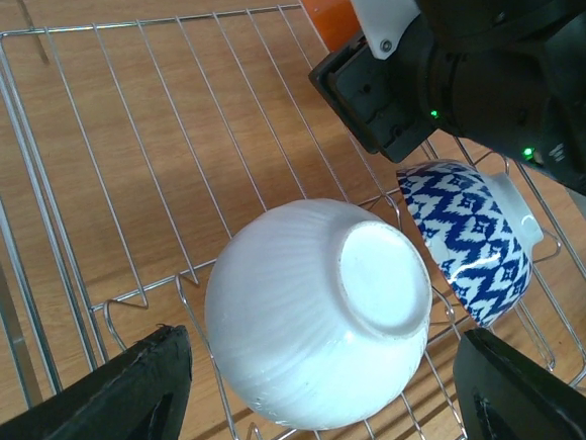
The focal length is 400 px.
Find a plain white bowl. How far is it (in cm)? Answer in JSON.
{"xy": [318, 309], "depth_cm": 16.0}
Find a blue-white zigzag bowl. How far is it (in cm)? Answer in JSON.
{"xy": [470, 233], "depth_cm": 21.1}
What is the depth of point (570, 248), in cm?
37.1
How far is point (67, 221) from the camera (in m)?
0.250
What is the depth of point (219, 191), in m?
0.291
